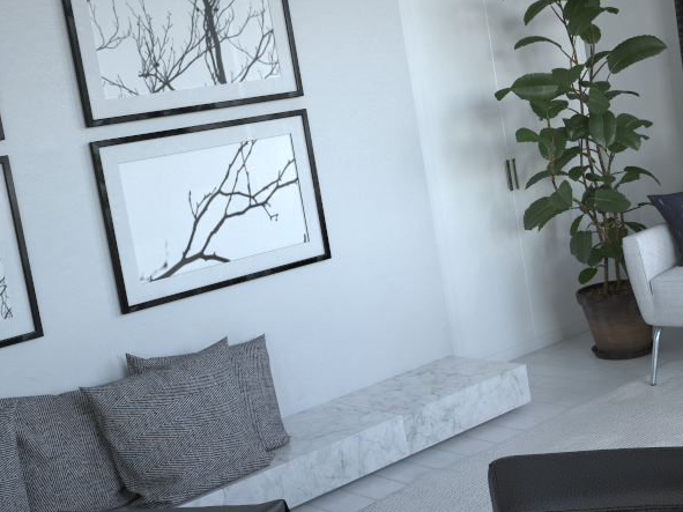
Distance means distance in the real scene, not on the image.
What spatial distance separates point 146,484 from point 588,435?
4.50 feet

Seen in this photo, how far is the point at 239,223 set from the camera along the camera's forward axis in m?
3.32

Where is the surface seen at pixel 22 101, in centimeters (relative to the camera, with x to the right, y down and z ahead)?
(-91, -44, 290)

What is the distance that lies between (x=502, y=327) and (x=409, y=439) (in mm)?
1088

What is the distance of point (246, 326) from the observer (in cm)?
336

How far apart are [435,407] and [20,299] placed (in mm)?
1340

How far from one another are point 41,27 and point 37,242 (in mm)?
619

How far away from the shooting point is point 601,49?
14.7 feet

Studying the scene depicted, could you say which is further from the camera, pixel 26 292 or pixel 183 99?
pixel 183 99

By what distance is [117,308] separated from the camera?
10.1 ft

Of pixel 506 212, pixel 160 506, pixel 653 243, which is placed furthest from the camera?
pixel 506 212

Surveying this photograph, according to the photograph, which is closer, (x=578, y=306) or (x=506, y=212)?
(x=506, y=212)

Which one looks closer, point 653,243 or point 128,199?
point 128,199

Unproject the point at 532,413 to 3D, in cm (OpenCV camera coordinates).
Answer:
(66, 54, 355)

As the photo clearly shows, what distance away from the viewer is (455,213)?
4069 mm

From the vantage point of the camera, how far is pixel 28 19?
291 cm

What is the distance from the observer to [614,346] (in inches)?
158

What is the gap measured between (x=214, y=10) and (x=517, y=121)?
155 cm

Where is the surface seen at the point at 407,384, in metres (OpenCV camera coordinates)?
(0.23, 0.45, 3.61)

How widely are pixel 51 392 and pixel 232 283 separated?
2.17ft

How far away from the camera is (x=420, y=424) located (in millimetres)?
3304

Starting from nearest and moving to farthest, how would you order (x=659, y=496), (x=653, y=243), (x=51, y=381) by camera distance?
(x=659, y=496)
(x=51, y=381)
(x=653, y=243)

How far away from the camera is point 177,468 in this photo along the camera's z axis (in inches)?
110
